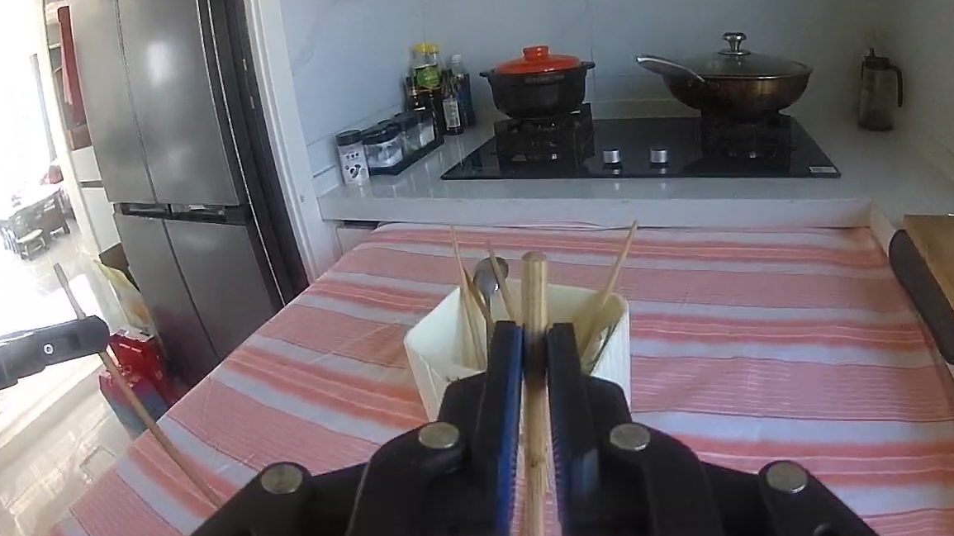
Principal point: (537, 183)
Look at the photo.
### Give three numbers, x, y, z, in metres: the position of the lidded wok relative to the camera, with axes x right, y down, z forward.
(0.360, -0.214, 0.834)

